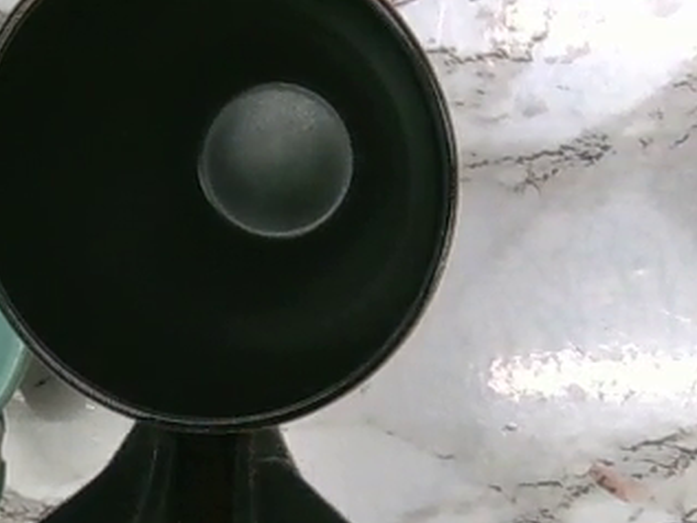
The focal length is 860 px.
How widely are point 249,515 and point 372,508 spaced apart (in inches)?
4.95

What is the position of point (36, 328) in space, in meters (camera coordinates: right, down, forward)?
(-0.042, 0.009, 0.113)

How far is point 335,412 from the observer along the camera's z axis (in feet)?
0.69

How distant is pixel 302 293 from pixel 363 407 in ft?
0.24

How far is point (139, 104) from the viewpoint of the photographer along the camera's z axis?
5.43 inches

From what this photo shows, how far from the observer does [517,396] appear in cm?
21.0

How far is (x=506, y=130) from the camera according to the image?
20.1 cm

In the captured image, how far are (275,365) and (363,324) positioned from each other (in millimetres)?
14

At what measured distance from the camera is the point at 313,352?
125 mm

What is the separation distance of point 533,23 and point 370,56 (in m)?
0.08

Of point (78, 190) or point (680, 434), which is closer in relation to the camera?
point (78, 190)

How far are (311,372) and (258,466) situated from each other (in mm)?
16

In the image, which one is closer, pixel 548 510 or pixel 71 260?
pixel 71 260

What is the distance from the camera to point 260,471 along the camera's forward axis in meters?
0.11

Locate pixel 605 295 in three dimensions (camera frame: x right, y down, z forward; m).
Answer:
(0.059, 0.008, 0.208)

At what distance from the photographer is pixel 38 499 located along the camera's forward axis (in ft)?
0.68

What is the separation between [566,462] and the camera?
0.21m

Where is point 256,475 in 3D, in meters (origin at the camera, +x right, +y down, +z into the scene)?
(-0.012, 0.027, 0.107)

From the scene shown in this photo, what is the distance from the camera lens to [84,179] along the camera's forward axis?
0.430ft

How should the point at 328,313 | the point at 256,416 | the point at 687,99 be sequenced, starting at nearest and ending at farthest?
the point at 256,416 < the point at 328,313 < the point at 687,99

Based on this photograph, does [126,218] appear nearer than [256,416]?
No

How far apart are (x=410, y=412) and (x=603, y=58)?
0.09m

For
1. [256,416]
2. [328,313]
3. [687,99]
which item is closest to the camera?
[256,416]
